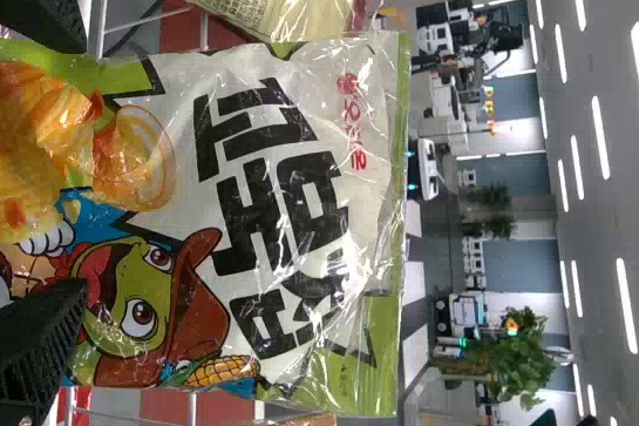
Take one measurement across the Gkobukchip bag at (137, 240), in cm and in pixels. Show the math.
Actual size ≈ 12.6 cm
Edges: (121, 386), (158, 55)
Size in the image = √((158 − 121)² + (386 − 55)²) = 333 px
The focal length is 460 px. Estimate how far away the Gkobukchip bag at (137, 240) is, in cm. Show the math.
Depth = focal length × actual size ÷ size in the image = 460 × 12.6 ÷ 333 = 17.4 cm
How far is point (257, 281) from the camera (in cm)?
17.0
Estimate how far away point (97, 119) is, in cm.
17.6
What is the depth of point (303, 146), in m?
0.182
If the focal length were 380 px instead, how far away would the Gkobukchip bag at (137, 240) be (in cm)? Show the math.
Depth = focal length × actual size ÷ size in the image = 380 × 12.6 ÷ 333 = 14.4 cm
